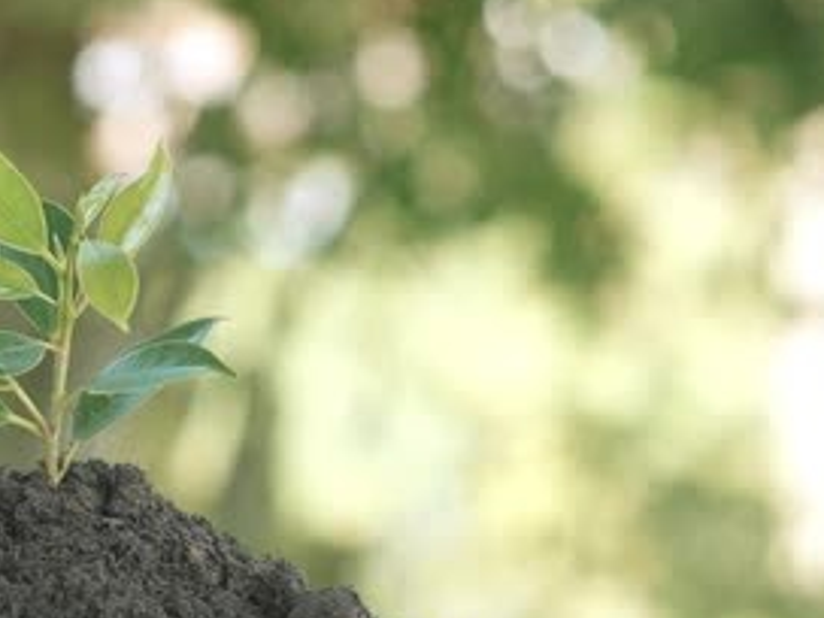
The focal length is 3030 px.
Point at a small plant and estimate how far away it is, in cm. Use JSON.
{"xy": [46, 301], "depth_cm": 70.6}
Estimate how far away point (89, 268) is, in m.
0.672
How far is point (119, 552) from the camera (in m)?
0.678
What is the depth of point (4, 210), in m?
0.693
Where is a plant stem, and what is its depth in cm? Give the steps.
Position in the image: (62, 362)
Edge pixels: (53, 483), (74, 231)
Apparent span = √((74 − 53)² + (483 − 231)²) = 253 px
Real span ≈ 5.8 cm
Distance from the camera = focal length × real span ÷ apparent span = 3030 × 5.8 ÷ 253 = 69.5 cm
